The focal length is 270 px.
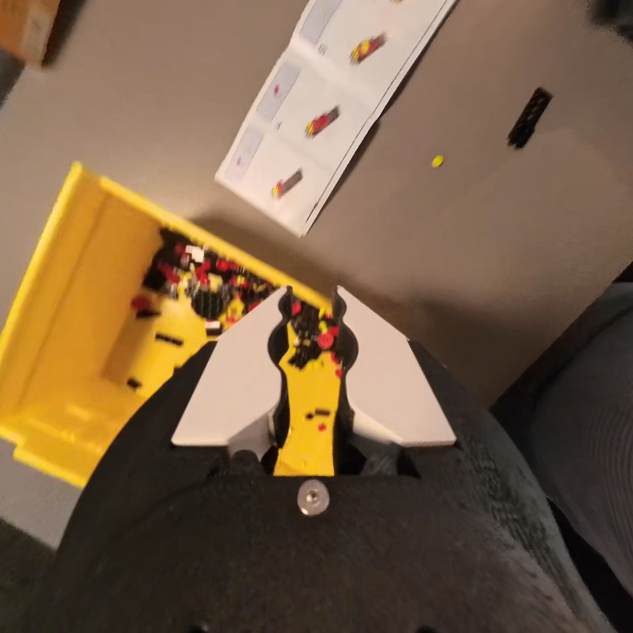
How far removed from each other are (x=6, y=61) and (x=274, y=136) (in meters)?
0.25

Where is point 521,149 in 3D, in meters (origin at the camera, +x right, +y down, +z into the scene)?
(0.203, -0.165, 0.262)

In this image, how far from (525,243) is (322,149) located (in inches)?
9.00

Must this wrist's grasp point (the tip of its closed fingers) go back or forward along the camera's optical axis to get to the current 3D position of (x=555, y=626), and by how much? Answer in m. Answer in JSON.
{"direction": "back", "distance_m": 0.115}

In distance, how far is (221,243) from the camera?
0.569 feet

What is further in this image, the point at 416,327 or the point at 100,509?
the point at 416,327

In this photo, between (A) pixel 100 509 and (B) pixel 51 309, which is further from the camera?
(B) pixel 51 309

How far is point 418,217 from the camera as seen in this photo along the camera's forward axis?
271mm

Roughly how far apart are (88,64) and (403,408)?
1.269ft

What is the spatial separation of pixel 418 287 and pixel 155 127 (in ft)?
0.99

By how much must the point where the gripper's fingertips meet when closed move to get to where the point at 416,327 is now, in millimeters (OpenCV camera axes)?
(109, 27, 138)

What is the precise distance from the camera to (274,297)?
4.75 inches

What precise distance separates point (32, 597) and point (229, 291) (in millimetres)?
2114

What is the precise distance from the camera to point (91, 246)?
20.0cm

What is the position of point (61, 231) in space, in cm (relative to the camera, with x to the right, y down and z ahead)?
(-16.7, -5.6, 17.5)

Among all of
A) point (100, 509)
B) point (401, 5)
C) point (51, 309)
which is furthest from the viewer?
point (401, 5)

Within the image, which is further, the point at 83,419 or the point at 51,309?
the point at 83,419

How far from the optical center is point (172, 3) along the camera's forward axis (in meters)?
0.24

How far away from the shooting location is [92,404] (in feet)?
0.84

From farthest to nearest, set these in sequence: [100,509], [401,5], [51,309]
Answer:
1. [401,5]
2. [51,309]
3. [100,509]

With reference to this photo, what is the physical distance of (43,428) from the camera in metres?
0.21

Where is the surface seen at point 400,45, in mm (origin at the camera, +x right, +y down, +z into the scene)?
(76, -245, 240)

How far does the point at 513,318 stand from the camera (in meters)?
0.29

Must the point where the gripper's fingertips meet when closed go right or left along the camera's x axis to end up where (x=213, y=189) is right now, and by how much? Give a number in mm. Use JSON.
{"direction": "left", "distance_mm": 102}

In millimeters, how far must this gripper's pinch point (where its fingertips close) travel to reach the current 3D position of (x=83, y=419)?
249

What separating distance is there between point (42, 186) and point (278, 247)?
236 millimetres

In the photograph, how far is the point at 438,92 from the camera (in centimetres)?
25.3
